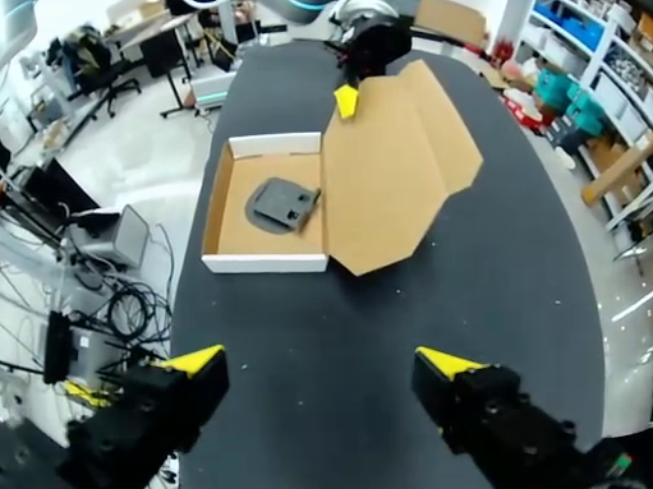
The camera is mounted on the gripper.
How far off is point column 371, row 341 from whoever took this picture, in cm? 28.4 cm
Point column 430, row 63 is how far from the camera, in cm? 61.0 cm
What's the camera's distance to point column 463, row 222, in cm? 36.0 cm
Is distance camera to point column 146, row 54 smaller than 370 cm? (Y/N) Y
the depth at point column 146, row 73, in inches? 86.6 in
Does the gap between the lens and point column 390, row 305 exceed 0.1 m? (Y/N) Y
